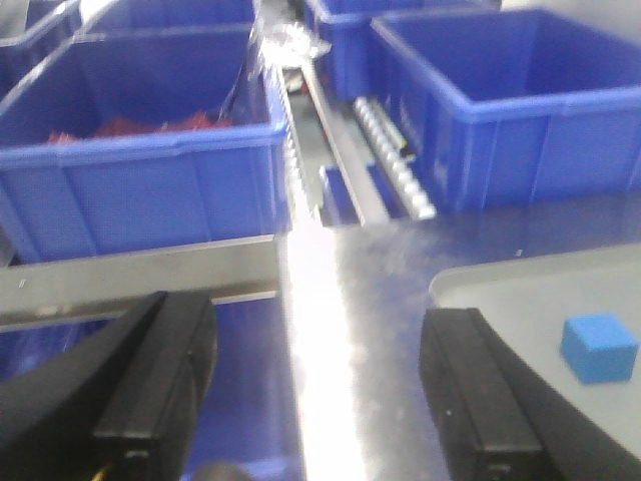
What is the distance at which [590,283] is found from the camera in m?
0.470

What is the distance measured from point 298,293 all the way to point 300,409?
146 millimetres

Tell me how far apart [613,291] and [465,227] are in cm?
17.2

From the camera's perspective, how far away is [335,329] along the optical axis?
1.471 ft

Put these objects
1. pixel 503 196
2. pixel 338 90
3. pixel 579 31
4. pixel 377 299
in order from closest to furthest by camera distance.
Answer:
pixel 377 299, pixel 503 196, pixel 579 31, pixel 338 90

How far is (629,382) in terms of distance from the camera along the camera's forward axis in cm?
36.2

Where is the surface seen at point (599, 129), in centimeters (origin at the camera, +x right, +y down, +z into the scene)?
(34.8, -10.4, 58.3)

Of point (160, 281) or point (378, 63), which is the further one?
point (378, 63)

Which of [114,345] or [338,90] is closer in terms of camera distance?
[114,345]

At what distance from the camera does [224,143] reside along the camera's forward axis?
534 millimetres

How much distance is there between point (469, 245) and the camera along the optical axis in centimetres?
56.0

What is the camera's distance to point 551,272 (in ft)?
1.599

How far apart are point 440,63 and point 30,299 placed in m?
0.813

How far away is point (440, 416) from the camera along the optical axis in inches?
4.00

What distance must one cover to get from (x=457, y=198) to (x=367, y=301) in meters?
0.230

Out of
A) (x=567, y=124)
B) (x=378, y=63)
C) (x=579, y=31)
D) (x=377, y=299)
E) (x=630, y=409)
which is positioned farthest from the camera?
(x=378, y=63)

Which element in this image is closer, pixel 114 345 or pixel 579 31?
pixel 114 345

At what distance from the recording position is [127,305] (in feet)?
2.128

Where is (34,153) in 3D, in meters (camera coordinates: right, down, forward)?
(-0.276, -0.066, 0.514)

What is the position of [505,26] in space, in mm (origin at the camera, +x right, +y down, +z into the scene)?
(396, -376, 974)

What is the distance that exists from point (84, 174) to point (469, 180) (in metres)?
0.446

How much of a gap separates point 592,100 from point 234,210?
425 millimetres

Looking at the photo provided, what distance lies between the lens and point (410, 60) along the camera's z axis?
0.729 metres
